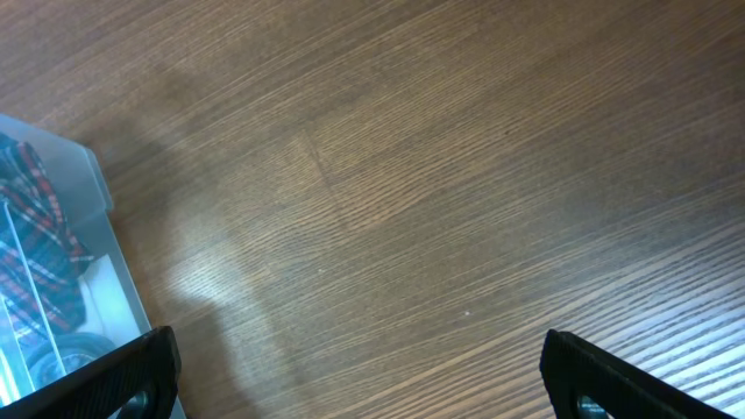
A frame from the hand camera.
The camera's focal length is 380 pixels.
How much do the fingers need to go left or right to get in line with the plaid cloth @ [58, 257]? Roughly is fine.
My estimate is 23 centimetres left.

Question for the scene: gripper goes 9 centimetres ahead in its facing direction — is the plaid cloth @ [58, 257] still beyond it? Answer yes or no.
yes

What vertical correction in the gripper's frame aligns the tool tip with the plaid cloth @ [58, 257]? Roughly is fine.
Move 8 centimetres down.

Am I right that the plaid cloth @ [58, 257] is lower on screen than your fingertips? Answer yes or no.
No.

